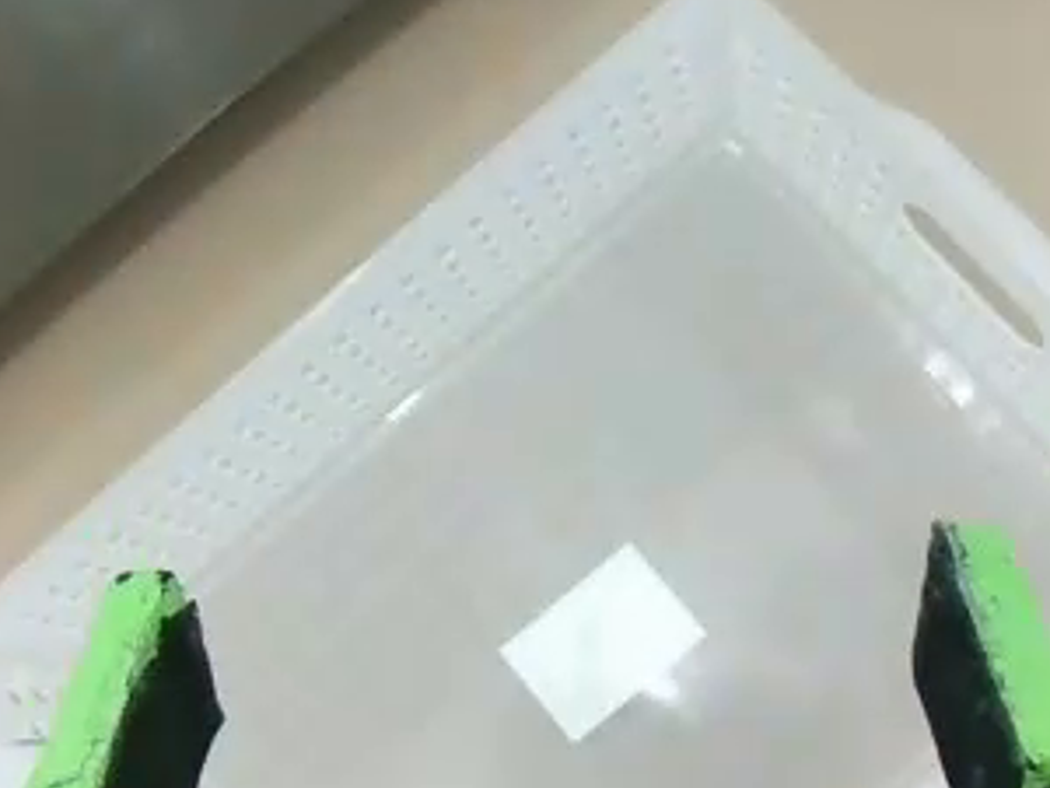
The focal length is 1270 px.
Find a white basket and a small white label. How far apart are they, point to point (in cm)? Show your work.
White basket: at (673, 355), depth ≈ 38.4 cm
Small white label: at (603, 646), depth ≈ 36.4 cm
Gap in the image plane ≈ 8.8 cm
Depth gap = 38.4 - 36.4 = 2.0 cm
Total distance = √(gap in the image plane² + depth gap²) = √(8.8² + 2.0²) = 9.0 cm
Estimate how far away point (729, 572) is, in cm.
36.5
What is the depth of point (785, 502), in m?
0.37
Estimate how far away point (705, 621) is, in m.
0.36
